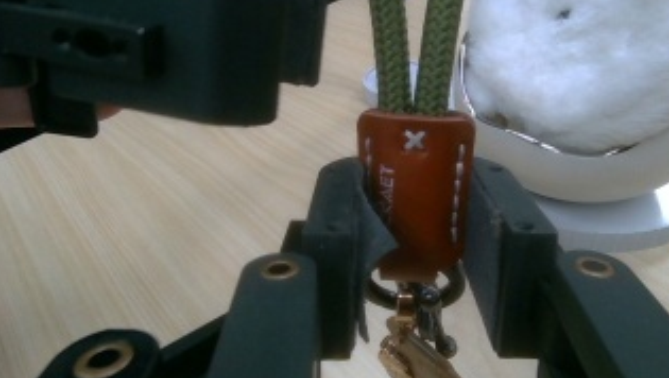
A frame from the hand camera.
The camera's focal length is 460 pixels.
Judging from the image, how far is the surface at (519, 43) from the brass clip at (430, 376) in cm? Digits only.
18.0
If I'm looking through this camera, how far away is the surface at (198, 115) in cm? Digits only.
7.9
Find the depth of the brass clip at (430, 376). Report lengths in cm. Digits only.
10.1
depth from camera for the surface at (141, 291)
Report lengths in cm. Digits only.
26.7
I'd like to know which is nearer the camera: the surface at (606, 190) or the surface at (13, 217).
surface at (606, 190)
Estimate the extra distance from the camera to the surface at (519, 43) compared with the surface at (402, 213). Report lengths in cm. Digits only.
13.8
